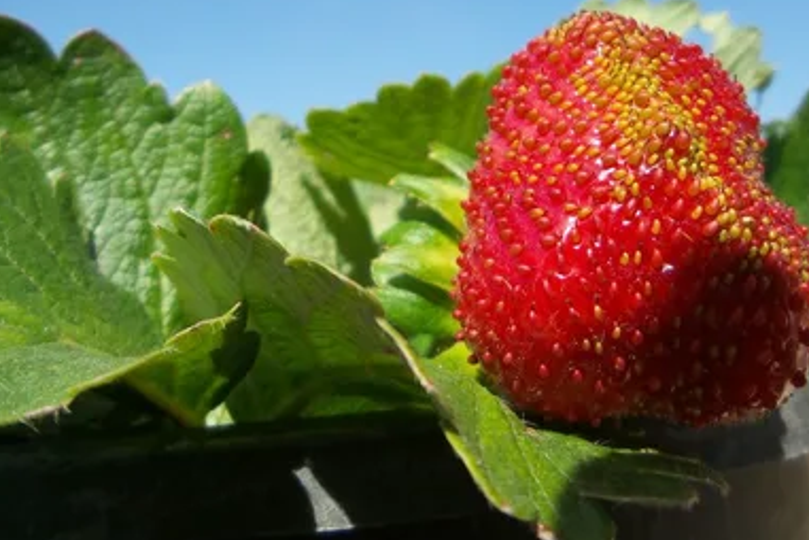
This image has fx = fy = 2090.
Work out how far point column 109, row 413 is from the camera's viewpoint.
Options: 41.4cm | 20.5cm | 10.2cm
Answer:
20.5cm
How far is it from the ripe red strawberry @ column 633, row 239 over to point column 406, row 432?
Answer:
2.9cm
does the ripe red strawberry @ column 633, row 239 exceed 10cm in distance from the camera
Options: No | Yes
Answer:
Yes
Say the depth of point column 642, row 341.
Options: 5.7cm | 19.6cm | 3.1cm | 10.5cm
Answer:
19.6cm
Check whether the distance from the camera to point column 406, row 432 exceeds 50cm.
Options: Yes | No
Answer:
No
